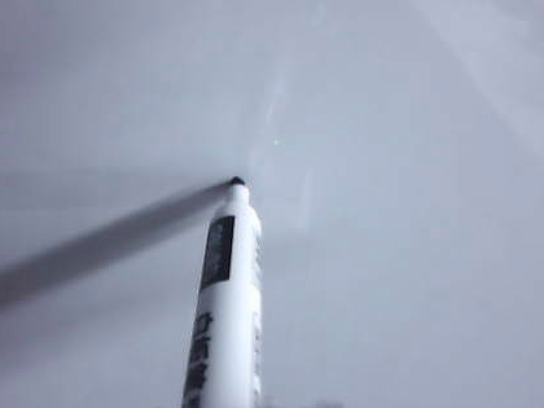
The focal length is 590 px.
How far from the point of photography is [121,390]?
0.783 ft

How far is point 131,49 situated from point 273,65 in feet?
0.123

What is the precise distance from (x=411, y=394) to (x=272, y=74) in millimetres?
147

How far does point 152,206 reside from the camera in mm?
183

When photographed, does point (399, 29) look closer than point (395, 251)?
Yes

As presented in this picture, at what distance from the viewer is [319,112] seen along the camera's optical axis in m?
0.166

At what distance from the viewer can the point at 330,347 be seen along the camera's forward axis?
22.3cm

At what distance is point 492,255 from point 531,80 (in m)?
0.062

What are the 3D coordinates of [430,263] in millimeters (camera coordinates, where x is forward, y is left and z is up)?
(199, -53, -20)

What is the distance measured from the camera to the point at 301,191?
0.181 meters

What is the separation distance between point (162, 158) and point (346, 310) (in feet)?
0.286

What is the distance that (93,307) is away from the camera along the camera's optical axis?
0.686ft

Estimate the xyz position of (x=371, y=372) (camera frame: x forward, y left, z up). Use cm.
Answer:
(23.1, -3.9, -6.6)

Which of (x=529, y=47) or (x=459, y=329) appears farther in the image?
(x=459, y=329)

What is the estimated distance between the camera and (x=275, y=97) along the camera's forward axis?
0.533 ft

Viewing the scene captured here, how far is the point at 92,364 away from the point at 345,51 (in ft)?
0.502

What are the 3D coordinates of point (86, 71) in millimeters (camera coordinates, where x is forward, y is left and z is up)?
(157, 50, 35)

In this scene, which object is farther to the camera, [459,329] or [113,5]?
[459,329]

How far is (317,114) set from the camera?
166 mm

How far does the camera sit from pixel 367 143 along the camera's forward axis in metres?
0.173

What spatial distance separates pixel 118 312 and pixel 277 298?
0.187ft
